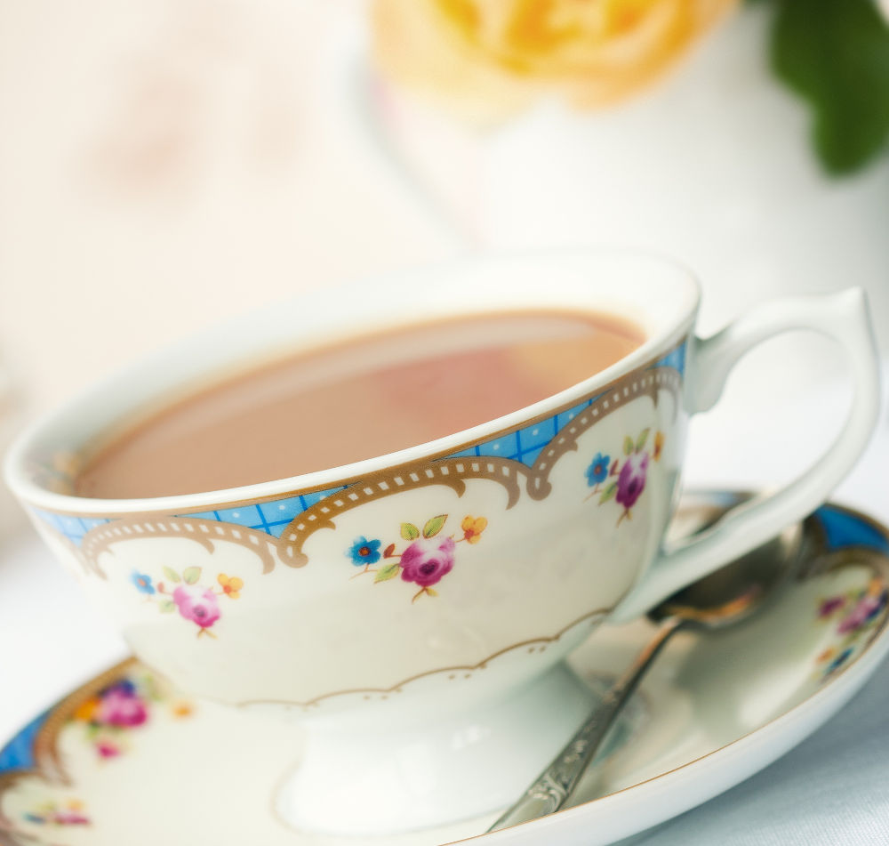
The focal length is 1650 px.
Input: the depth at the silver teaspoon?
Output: Roughly 9.8 in.
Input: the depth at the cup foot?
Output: Roughly 8.5 in.
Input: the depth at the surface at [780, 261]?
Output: Roughly 12.6 in.
